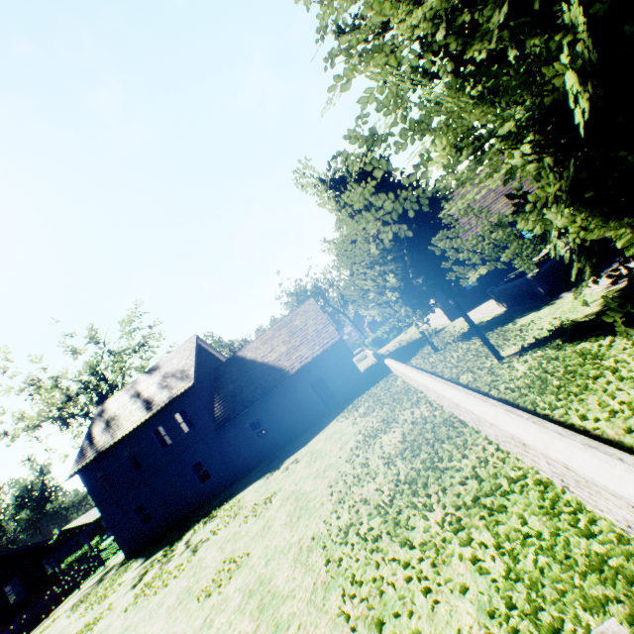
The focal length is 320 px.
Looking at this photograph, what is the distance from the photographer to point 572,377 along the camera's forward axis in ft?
18.9

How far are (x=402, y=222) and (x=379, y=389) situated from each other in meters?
10.1

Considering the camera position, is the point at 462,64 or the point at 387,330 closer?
the point at 462,64

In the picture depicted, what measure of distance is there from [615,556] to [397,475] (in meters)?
4.28

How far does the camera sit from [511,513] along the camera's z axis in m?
3.97

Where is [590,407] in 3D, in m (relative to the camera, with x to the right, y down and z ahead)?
(4.12, 1.36, 4.77)

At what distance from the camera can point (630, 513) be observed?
2.57 meters

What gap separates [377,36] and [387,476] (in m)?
7.51

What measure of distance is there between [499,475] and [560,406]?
163 cm

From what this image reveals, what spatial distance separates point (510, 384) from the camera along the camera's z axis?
718 cm

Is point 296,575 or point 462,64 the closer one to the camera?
point 462,64

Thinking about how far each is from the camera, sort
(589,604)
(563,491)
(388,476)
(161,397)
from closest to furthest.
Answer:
(589,604)
(563,491)
(388,476)
(161,397)

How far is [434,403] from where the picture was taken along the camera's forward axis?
9.33 m

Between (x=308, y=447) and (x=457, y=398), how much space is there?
1083 cm

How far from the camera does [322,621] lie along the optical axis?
176 inches

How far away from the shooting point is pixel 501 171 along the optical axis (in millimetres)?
2756

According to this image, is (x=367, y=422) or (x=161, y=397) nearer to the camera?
(x=367, y=422)

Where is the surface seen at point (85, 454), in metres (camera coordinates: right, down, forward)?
(-16.89, 10.02, 23.14)

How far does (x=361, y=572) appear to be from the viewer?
191 inches

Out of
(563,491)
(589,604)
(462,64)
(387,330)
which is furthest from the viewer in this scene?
(387,330)

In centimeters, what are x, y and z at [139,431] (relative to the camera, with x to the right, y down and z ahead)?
(-1246, 802, 2222)

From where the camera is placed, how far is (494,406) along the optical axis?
4.79 metres

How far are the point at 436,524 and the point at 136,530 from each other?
24.9 metres
